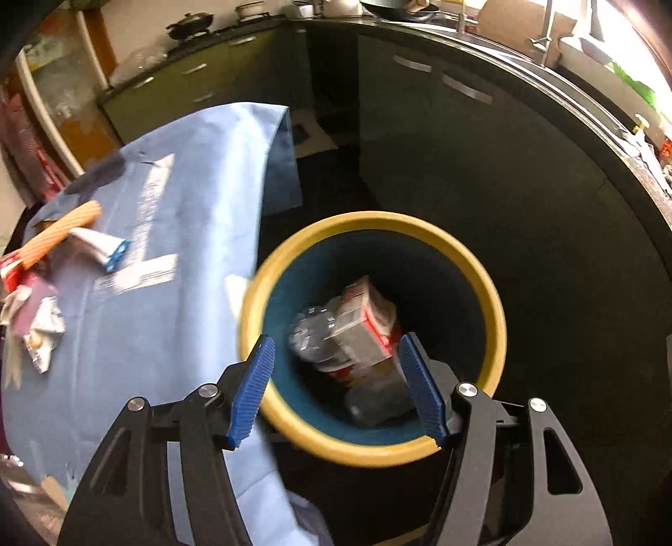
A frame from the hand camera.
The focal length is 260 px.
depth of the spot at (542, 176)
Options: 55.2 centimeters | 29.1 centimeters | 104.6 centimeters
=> 29.1 centimeters
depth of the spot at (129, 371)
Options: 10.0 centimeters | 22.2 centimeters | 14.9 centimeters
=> 14.9 centimeters
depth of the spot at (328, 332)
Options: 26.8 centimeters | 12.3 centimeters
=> 26.8 centimeters
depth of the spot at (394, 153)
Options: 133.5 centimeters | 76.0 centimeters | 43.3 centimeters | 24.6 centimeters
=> 76.0 centimeters
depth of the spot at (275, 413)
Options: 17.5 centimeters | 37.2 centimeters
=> 17.5 centimeters
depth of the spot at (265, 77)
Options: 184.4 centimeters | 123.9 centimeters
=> 123.9 centimeters
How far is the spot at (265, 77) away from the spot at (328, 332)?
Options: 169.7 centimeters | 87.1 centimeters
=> 169.7 centimeters
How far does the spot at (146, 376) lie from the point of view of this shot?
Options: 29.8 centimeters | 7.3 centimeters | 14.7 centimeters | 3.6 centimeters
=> 14.7 centimeters
